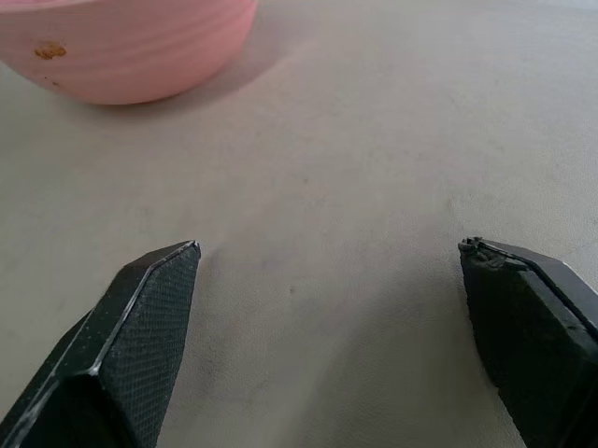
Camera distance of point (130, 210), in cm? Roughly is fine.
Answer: 13 centimetres
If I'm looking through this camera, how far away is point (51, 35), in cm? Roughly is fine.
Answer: 12 centimetres
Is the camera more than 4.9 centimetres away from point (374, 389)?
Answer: yes
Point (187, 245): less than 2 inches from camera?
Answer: no
